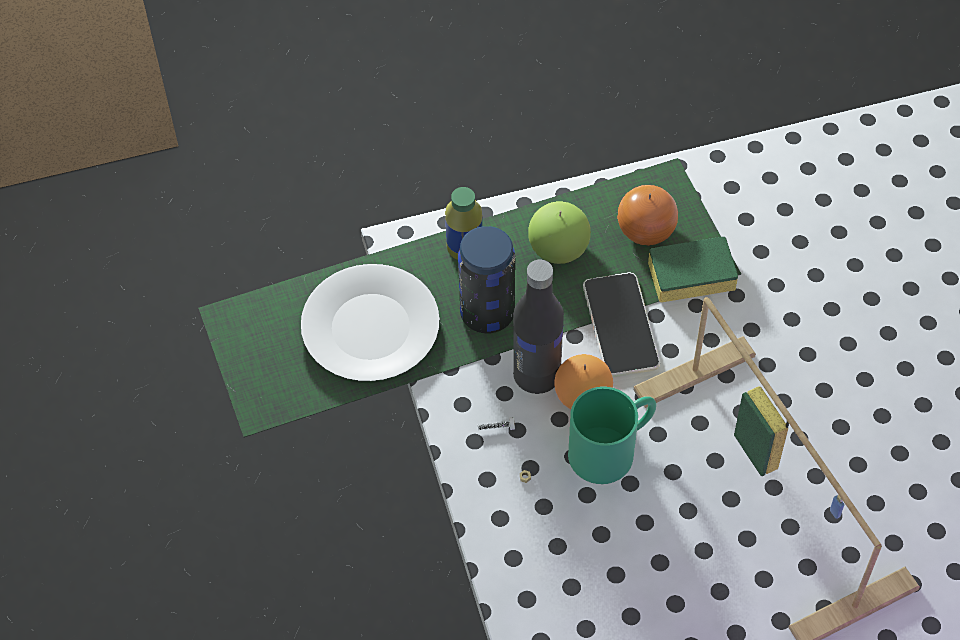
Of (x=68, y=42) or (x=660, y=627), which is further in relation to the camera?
(x=68, y=42)

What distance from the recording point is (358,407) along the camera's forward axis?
3.24 metres

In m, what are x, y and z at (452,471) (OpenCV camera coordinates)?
(-0.034, 0.185, 2.246)

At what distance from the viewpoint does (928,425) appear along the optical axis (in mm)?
2272

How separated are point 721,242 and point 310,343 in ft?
1.79

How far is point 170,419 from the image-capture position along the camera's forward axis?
3.23m

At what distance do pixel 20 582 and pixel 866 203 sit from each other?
5.041 feet

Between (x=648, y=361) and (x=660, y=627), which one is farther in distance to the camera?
(x=648, y=361)

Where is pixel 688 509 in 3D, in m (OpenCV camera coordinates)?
(0.250, 0.228, 2.214)

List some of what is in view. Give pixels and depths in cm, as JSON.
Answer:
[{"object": "sponge", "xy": [692, 269], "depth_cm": 236.0}, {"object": "plate", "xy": [370, 322], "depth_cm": 235.6}]

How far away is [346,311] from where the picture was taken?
7.761 feet

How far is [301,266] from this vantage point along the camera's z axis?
340.3cm

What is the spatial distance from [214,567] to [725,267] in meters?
1.15

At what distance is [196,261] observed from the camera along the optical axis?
341.1cm

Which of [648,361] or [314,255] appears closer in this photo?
[648,361]

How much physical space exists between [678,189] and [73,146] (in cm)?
144.3

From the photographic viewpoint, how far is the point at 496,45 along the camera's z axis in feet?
12.09

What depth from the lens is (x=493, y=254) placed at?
88.04 inches
